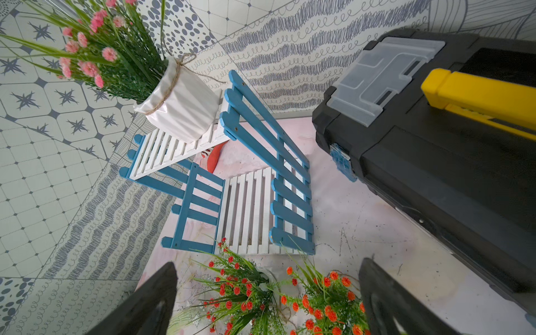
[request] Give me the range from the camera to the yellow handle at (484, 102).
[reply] 15.0 centimetres
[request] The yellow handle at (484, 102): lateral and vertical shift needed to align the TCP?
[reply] right 17.5 centimetres and up 6.2 centimetres
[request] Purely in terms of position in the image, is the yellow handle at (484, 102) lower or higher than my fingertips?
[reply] higher
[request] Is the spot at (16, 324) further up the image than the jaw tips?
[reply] no
